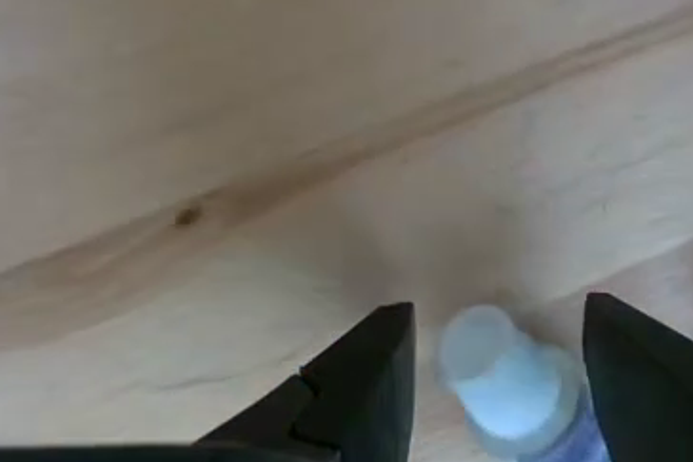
Question: how should the end effector move to reach the white tube near <513, 402>, relative to itself
(in meters) Positive means right and up and forward.
Answer: +0.003, -0.017, -0.003

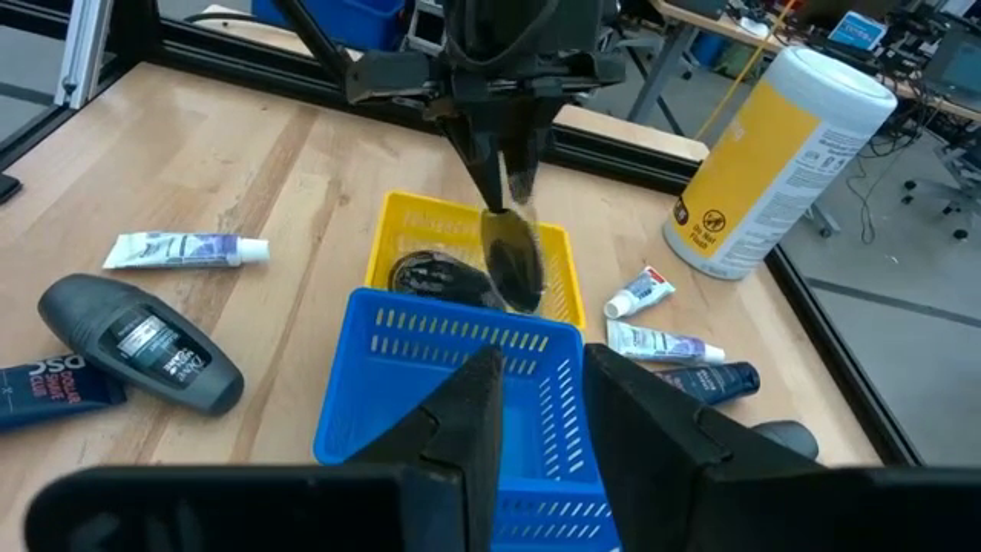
Question: how should the end effector move to reach the blue bin near <393, 393>, relative to itself
(in meters) Positive means right and up and forward.
Answer: -0.077, -0.129, +0.183

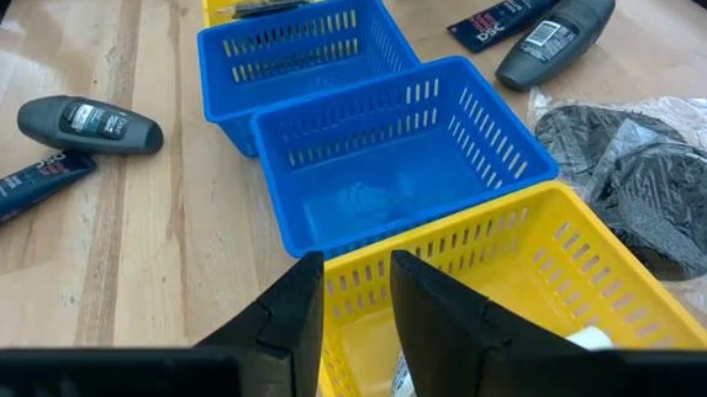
Question: how should the end effector move to reach the slotted plastic yellow bin near <500, 281>, relative to itself
(in meters) Positive means right and up and forward.
Answer: +0.098, -0.073, +0.108

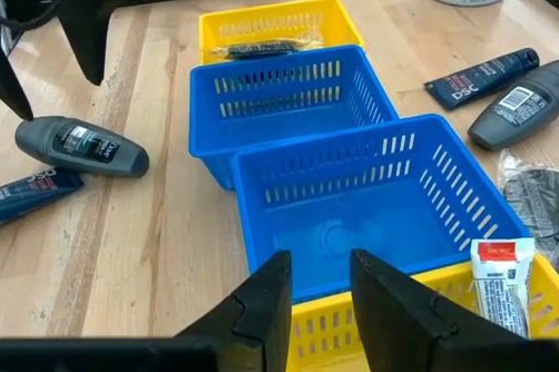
Question: how should the end effector move to reach the white tube near <503, 283>, relative to itself
(in meters) Count right and up and forward as positive.
Answer: +0.095, -0.042, +0.052

